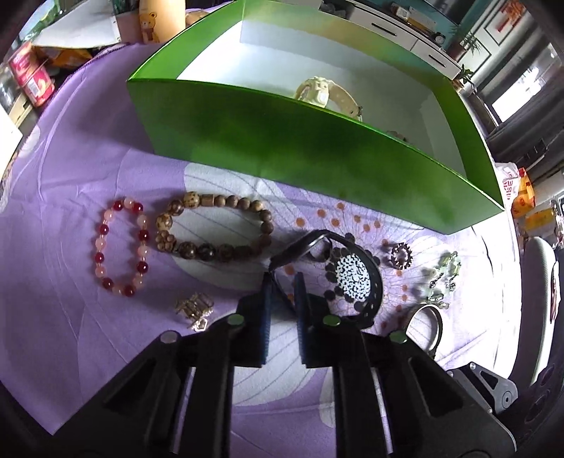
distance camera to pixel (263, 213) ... 13.8 cm.
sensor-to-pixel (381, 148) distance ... 9.8 cm.
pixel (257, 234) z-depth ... 13.8 cm.
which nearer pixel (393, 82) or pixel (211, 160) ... Pixel (211, 160).
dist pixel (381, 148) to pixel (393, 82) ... 22.1 cm.
